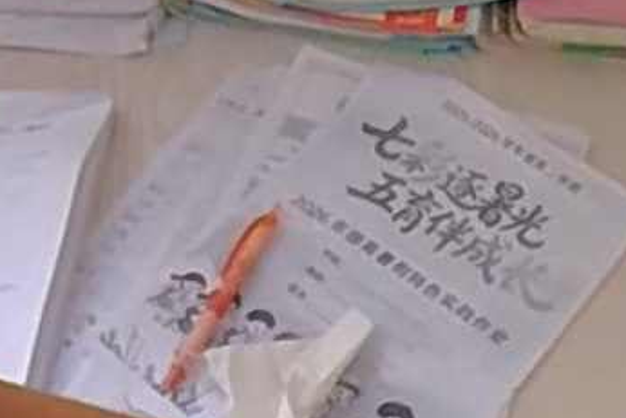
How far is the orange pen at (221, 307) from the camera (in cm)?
66.0
